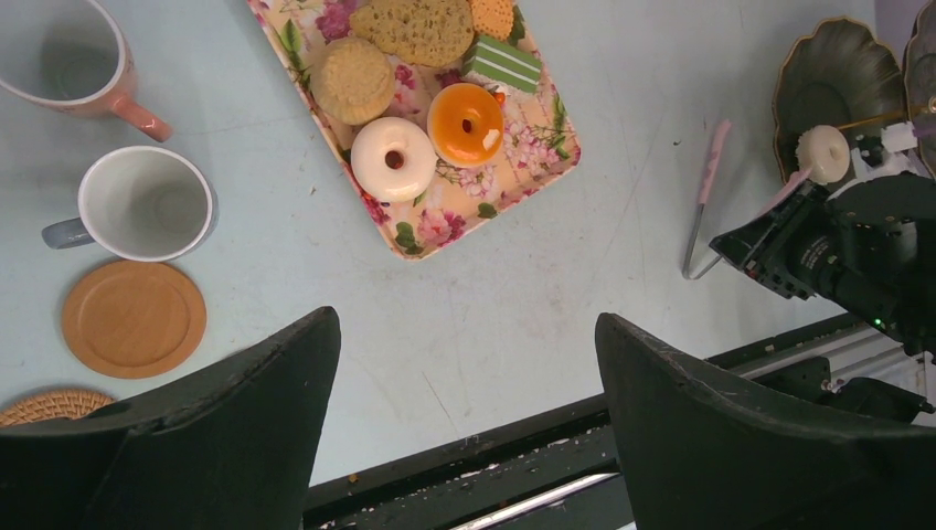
- Is it true that advancing the gripper 0.53 metres would make its fingertips overshoot the floral tray at (469,193)?
- Yes
- In terms of horizontal position, does the white donut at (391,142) sit left of the gripper?
- Yes
- which direction does the floral tray at (469,193) need to be dragged to reach the orange round coaster at (135,317), right or left?
- Left
- Hey, is the orange sweet more than 0.2 metres away from the gripper's fingertips if you measure in a straight line?
- Yes
- If someone slid the orange round coaster at (135,317) over to the floral tray at (469,193), would it travel up or down in the frame?
- Up
- In this photo, which way must the orange round coaster at (135,317) travel vertically to reach the white donut: up or down?
- Up
